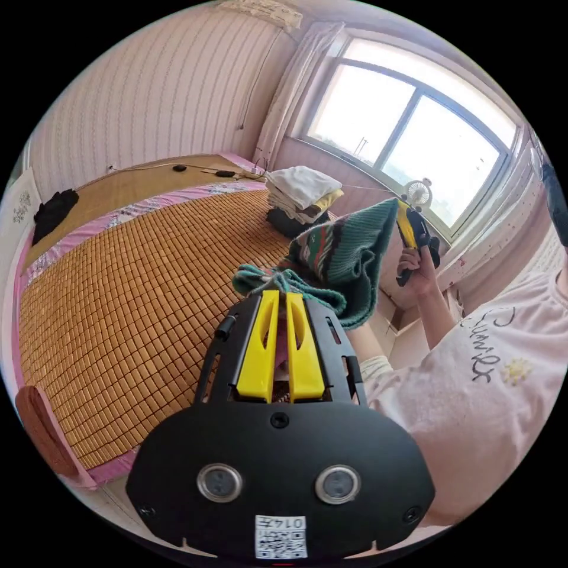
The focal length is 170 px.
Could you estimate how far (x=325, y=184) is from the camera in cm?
84.1

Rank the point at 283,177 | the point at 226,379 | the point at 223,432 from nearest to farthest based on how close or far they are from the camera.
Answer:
the point at 223,432
the point at 226,379
the point at 283,177

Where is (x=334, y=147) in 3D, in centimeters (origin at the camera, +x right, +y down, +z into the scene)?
(58.9, -180.2, 160.3)

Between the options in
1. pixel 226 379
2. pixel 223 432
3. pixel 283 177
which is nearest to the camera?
pixel 223 432

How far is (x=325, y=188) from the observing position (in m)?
0.832

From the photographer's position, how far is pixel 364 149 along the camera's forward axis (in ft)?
4.830

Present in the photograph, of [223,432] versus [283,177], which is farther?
[283,177]

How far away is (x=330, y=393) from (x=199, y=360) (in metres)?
0.491

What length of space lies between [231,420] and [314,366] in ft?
0.138

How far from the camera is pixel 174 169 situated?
3.735 feet

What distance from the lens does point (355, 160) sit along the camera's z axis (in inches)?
61.72

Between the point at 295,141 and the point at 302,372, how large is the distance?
8.790 feet

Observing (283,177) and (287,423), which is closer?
(287,423)

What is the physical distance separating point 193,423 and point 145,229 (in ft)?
3.203

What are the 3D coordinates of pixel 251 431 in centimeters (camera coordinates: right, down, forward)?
(-1.2, 4.6, 4.2)

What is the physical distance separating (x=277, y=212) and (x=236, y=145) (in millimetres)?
1855

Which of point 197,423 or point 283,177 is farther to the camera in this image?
point 283,177

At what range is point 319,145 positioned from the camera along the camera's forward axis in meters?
1.671

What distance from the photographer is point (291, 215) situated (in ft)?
2.941

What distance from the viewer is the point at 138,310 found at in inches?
16.74

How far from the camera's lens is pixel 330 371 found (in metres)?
0.068

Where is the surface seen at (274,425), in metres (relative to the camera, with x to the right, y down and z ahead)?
(-0.005, 0.046, 0.046)

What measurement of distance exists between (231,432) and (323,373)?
0.045m
